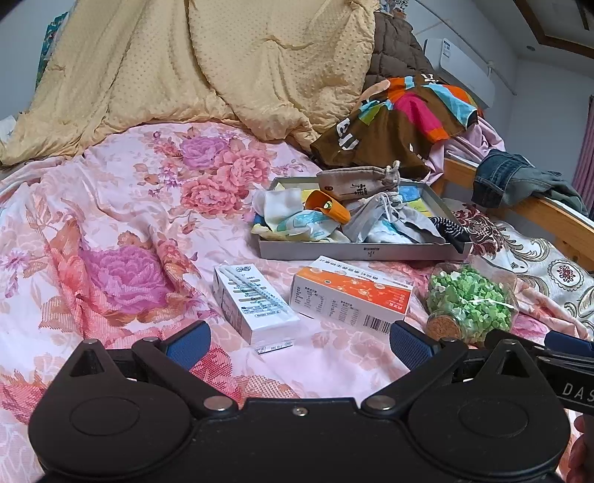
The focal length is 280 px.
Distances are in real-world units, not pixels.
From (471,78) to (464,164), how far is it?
1467 mm

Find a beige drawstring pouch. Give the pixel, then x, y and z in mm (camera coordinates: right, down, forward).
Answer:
[356, 182], at (98, -128, 462)

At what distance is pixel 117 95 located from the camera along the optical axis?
55.0 centimetres

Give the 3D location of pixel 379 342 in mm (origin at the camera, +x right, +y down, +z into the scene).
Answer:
(82, 88, 269)

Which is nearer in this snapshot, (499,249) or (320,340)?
(320,340)

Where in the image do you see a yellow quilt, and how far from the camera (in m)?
(208,67), 0.698 m

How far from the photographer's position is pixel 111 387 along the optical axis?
0.053 meters

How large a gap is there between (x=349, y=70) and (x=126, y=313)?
2.857ft

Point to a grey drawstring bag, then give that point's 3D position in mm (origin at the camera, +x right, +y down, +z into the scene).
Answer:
(375,219), at (119, -58, 427)

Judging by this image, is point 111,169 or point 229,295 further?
point 111,169

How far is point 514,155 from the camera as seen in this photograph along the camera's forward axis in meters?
0.521

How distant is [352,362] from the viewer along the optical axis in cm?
24.8

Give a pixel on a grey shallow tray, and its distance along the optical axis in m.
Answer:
[366, 252], 0.411 m

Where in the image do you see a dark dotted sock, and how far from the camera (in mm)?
(449, 229), 416 mm

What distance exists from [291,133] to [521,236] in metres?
0.630

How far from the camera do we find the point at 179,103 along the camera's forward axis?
61.4cm

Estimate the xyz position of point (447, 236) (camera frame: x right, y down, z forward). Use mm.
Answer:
(237, -33, 404)

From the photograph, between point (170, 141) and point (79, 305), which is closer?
point (79, 305)

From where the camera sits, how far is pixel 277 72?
844 mm

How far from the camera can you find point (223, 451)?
0.135 ft

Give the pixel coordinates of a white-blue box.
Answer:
(256, 301)

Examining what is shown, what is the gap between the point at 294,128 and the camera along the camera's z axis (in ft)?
2.372

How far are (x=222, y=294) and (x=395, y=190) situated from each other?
1.101 ft
